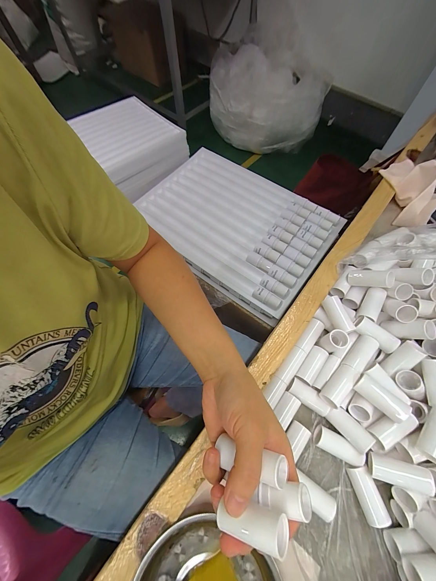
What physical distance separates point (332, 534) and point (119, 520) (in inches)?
10.97

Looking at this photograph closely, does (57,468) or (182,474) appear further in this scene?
(57,468)

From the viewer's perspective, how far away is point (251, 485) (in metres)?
0.148

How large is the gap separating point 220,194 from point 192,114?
1.283 metres

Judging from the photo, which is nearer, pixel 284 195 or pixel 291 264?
pixel 291 264

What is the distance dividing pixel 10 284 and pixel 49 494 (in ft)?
1.047

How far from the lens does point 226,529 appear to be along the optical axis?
15.4 centimetres

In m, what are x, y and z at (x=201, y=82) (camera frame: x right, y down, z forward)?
(-0.130, -1.623, 1.703)

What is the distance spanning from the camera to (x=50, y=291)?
0.195m

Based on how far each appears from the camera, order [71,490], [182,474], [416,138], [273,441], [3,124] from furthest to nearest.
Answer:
[416,138]
[71,490]
[182,474]
[273,441]
[3,124]

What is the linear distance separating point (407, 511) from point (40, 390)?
0.365 m

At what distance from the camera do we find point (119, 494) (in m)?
0.312

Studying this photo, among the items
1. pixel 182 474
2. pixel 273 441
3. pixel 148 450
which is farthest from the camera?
pixel 148 450

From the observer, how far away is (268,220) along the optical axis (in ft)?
1.725

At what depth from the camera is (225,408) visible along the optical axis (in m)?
0.185

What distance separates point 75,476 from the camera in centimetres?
30.9

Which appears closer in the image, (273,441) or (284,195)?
(273,441)

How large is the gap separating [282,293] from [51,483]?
466 mm

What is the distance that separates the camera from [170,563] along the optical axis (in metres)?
0.205

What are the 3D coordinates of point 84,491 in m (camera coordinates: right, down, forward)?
(-0.186, 0.280, 0.305)

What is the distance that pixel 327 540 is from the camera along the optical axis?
211 millimetres

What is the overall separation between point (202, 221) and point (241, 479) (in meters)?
0.487

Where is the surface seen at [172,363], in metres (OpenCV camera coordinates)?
(-0.086, 0.138, 0.411)
